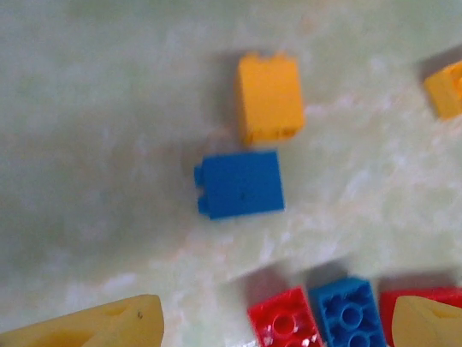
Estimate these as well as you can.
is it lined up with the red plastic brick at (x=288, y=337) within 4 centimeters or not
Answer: no
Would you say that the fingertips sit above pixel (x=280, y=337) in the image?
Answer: yes
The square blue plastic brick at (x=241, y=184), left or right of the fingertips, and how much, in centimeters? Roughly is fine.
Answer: left: 2 centimeters
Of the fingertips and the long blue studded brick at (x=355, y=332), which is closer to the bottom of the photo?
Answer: the long blue studded brick at (x=355, y=332)
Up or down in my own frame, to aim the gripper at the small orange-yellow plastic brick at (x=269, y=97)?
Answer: up
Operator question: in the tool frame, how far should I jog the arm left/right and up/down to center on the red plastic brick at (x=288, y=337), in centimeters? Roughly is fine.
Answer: right: 1 centimeter; down: 9 centimeters
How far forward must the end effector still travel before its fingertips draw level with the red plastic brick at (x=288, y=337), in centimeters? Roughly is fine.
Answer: roughly 5 centimeters
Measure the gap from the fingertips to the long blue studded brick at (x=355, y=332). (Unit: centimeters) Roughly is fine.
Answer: roughly 11 centimeters
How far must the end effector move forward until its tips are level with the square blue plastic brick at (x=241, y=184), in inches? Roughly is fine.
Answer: roughly 3 inches
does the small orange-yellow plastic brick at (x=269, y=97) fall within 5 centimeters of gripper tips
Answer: no
